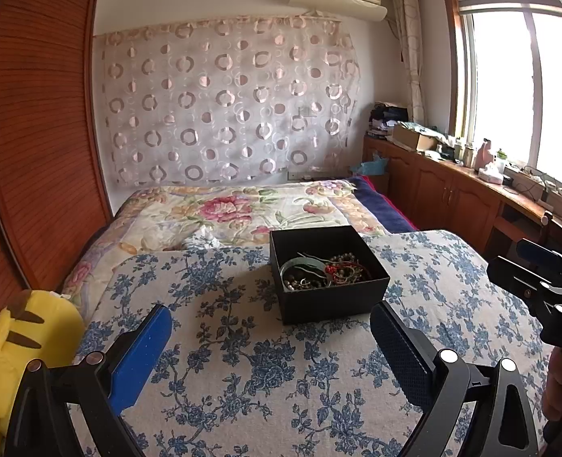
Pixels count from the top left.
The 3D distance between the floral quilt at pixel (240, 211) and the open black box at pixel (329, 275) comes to 94.1 cm.
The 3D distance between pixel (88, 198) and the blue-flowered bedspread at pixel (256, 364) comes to 117.3 cm.
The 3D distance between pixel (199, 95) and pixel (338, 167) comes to 140.8 cm.
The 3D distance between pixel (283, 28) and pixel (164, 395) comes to 233.6 cm.
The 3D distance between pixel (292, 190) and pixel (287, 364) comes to 125.6 cm.
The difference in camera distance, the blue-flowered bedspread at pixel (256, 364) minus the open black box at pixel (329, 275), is -8.5 cm.
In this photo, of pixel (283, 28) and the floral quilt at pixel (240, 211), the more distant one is pixel (283, 28).
